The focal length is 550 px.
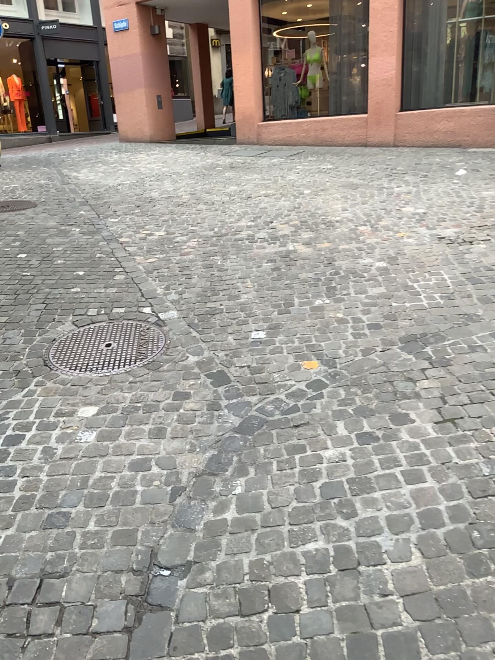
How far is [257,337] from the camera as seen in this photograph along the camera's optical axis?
3330mm

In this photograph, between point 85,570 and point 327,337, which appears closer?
point 85,570

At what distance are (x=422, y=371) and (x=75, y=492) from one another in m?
1.74

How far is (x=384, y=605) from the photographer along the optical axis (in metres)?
1.60

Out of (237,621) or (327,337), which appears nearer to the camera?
(237,621)

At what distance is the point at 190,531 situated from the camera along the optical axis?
1.97 meters

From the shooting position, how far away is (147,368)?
3.08 metres

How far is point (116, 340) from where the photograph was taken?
135 inches

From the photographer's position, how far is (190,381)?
2934 millimetres

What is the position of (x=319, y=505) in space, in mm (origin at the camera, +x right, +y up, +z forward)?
(265, -660, 1988)

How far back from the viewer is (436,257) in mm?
4301

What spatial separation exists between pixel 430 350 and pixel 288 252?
1936 millimetres

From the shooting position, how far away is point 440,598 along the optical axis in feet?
5.25

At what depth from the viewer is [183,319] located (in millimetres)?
3646

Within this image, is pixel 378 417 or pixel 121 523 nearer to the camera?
pixel 121 523

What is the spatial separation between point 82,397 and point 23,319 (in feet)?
3.85

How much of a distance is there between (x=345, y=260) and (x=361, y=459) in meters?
2.46

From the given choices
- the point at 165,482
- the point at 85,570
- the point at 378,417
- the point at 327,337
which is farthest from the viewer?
the point at 327,337

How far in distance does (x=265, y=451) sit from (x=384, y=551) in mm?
705

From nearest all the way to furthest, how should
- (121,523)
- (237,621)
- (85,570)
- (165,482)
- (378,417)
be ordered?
(237,621), (85,570), (121,523), (165,482), (378,417)

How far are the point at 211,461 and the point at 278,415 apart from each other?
42 cm

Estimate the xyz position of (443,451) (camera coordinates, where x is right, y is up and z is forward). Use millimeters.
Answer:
(769, -501, 2146)

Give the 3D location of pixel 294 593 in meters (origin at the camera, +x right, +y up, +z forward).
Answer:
(0.15, -0.83, 1.68)
